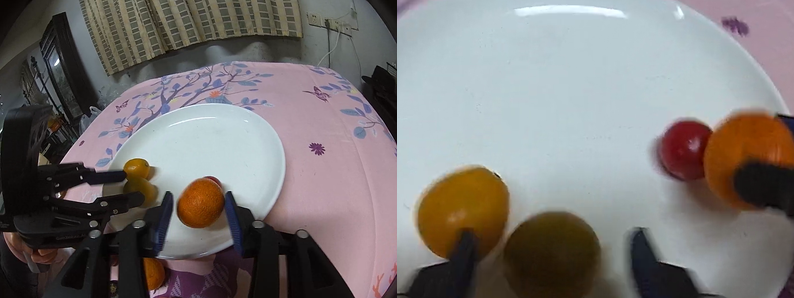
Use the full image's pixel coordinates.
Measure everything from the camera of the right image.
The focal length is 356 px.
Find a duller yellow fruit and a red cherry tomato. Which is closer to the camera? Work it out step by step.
Duller yellow fruit: pixel (552, 257), depth ≈ 12.5 cm
Red cherry tomato: pixel (684, 150), depth ≈ 16.2 cm
Compare the depths: 12.5 < 16.2
Answer: duller yellow fruit
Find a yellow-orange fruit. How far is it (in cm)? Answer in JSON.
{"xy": [463, 209], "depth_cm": 13.2}
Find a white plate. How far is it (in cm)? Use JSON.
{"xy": [557, 70], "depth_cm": 21.7}
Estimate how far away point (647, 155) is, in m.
0.19
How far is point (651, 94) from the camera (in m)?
0.21
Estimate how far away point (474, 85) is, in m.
0.21
